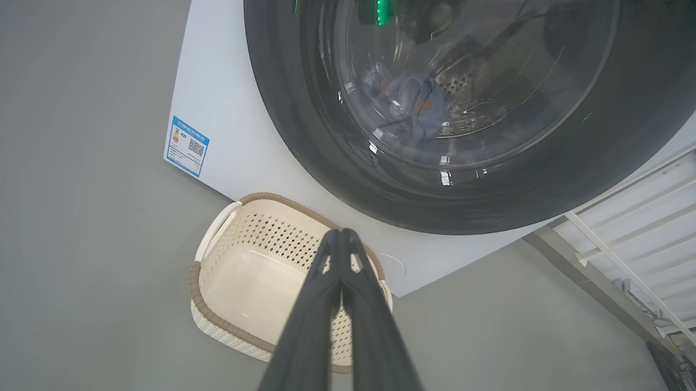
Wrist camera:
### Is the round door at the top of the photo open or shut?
The round door is shut.

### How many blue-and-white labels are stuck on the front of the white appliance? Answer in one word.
One

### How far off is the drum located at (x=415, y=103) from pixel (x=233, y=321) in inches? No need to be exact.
17

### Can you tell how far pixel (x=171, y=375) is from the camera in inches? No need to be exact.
14

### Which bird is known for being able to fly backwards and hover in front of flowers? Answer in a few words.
The hummingbird

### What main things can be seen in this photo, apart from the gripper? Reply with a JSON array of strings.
["washing machine", "laundry basket", "blue-and-white label", "white rack"]

